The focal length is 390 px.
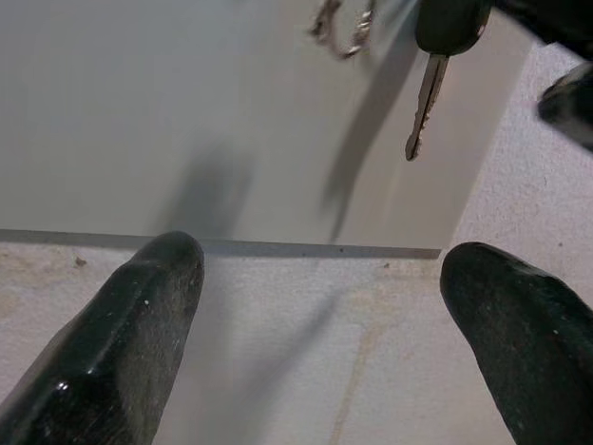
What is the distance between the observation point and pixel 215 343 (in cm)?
23.4

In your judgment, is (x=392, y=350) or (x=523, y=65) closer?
(x=523, y=65)

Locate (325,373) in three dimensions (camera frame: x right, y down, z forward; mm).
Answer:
(20, 107, 271)

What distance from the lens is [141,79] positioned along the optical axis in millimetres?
153

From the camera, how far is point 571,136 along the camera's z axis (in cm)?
9.4

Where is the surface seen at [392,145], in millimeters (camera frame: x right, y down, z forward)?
(48, -39, 194)

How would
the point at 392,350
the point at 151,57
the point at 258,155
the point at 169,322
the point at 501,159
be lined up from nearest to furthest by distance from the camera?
the point at 169,322 < the point at 151,57 < the point at 258,155 < the point at 501,159 < the point at 392,350

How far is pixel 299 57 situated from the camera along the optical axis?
0.535ft

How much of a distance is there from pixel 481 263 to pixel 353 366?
0.211m

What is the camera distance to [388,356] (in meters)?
0.279

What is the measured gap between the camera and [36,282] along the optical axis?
0.187 metres

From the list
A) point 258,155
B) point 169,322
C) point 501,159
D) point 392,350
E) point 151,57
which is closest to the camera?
point 169,322

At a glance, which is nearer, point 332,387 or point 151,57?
point 151,57

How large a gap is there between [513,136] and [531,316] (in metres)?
0.175

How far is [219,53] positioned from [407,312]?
199mm

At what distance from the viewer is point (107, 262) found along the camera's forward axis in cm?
19.1

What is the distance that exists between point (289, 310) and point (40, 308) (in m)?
0.133

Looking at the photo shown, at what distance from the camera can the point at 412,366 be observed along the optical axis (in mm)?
291

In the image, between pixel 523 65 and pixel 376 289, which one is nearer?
pixel 523 65

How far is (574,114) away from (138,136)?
0.501 ft

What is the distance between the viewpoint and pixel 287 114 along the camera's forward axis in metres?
0.174

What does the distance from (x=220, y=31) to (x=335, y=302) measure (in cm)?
16.5

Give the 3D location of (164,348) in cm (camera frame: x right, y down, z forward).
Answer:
(-2.6, 2.5, 7.5)
